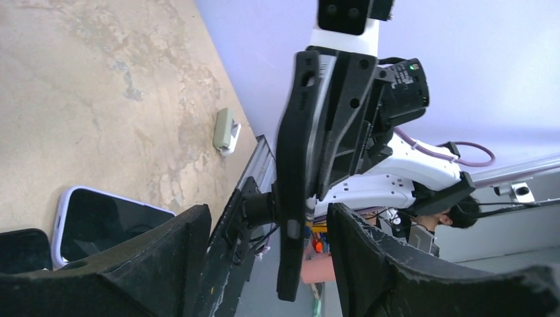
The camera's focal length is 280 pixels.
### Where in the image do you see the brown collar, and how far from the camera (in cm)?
The camera can't see the brown collar from here.

### Where in the image can you see a lavender-edged phone?
99,221

